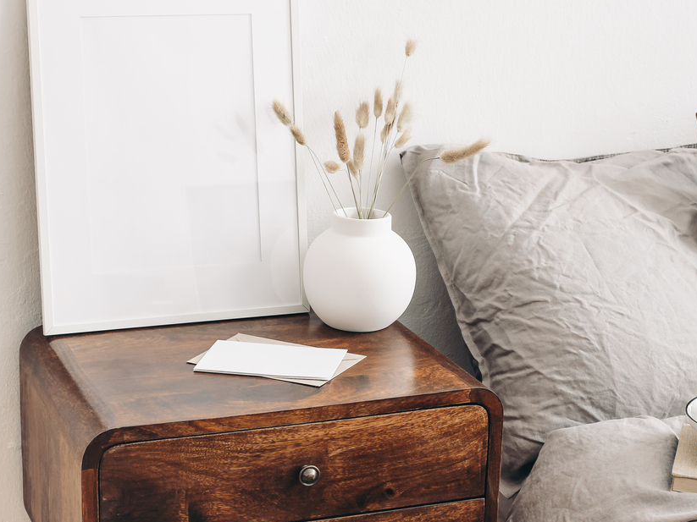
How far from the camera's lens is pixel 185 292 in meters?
1.25

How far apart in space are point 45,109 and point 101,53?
10 cm

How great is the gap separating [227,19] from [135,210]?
0.29 m

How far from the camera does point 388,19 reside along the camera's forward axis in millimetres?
1320

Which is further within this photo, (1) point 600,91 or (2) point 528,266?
(1) point 600,91

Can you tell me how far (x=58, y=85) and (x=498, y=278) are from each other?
2.09ft

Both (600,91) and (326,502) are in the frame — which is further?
(600,91)

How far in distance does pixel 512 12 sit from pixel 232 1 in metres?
0.45

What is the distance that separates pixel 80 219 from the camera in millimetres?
1192

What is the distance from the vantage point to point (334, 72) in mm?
1311

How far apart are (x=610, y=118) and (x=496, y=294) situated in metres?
0.46

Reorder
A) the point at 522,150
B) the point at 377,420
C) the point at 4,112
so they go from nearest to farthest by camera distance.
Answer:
the point at 377,420 → the point at 4,112 → the point at 522,150

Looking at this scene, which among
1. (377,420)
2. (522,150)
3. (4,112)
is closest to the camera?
(377,420)

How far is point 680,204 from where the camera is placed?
4.45 feet

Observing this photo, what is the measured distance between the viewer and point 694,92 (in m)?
1.52

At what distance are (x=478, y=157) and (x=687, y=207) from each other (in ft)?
1.14

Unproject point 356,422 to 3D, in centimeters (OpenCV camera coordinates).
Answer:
(1, 18, 97)

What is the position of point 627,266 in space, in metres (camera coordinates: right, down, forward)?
(0.40, 0.01, 1.22)

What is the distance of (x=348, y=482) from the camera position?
3.22 feet

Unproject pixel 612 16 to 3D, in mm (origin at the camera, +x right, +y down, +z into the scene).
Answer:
(438, -406, 1430)

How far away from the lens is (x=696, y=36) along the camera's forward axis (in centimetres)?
149

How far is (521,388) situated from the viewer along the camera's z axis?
3.81ft
